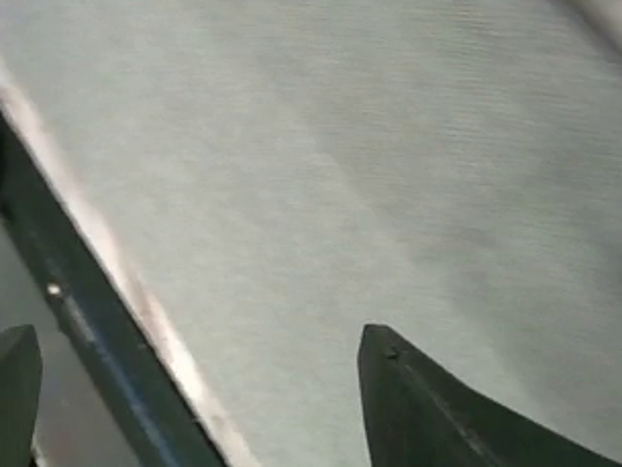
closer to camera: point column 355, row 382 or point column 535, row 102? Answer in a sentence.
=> When point column 355, row 382 and point column 535, row 102 are compared by distance to the camera, the closer is point column 535, row 102.
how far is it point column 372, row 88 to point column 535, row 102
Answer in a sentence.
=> distance from point column 372, row 88 to point column 535, row 102 is roughly 4.7cm
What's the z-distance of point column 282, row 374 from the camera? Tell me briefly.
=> Point column 282, row 374 lies at roughly 29.7cm from the camera.
